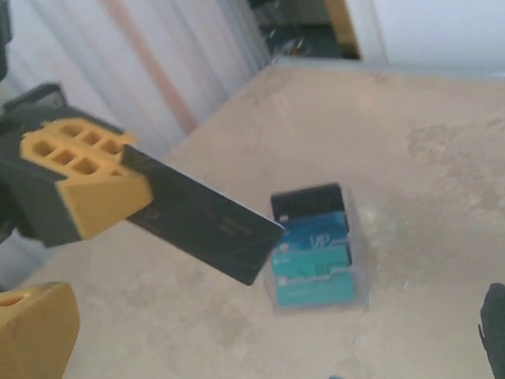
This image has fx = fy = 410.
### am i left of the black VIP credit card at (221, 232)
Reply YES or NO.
NO

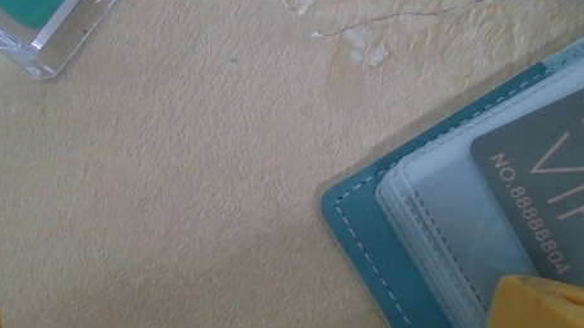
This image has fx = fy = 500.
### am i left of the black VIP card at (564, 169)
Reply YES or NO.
YES

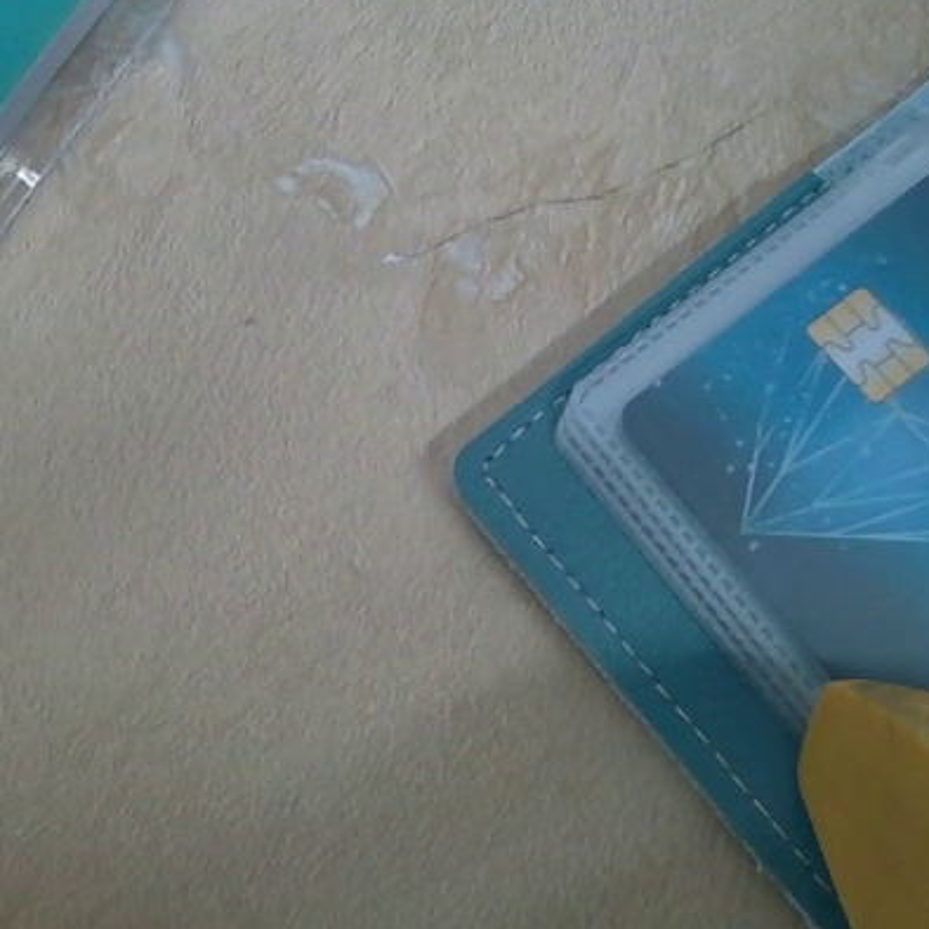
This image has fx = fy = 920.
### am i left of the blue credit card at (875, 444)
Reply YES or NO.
YES

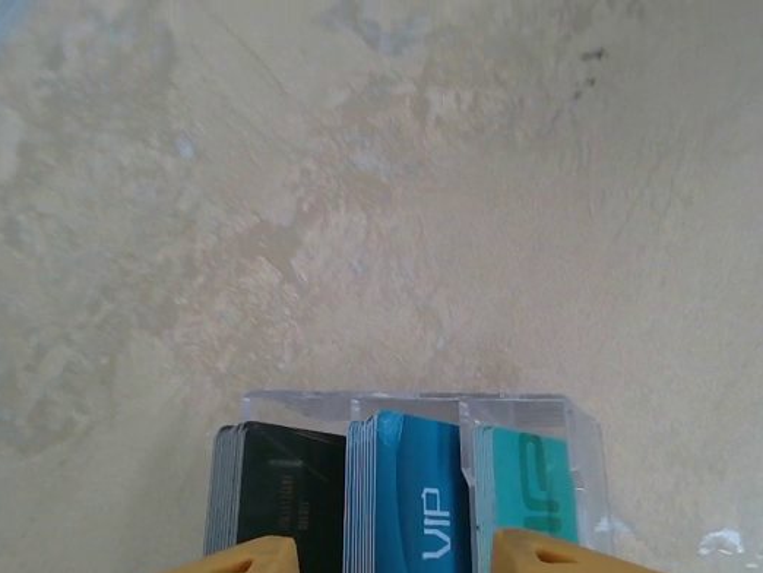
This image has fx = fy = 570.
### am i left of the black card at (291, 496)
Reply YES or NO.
NO

